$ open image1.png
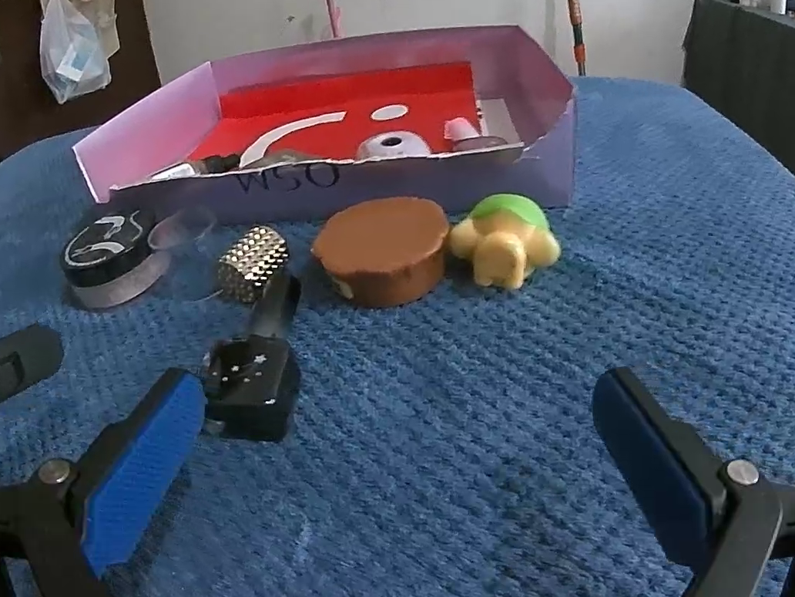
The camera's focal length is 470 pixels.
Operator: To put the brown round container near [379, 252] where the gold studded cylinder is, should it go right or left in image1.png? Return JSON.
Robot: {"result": "left"}
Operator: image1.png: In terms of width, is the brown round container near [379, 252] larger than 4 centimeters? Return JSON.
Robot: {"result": true}
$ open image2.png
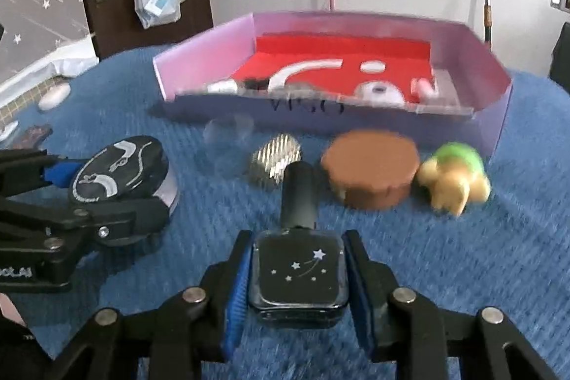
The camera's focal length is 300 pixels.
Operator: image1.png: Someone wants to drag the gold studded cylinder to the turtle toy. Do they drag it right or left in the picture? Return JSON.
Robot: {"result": "right"}
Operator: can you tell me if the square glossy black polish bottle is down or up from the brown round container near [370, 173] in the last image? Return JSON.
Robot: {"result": "down"}
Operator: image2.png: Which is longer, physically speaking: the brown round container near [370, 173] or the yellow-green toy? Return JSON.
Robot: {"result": "brown round container"}
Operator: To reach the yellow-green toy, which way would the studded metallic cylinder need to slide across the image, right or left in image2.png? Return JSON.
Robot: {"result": "right"}
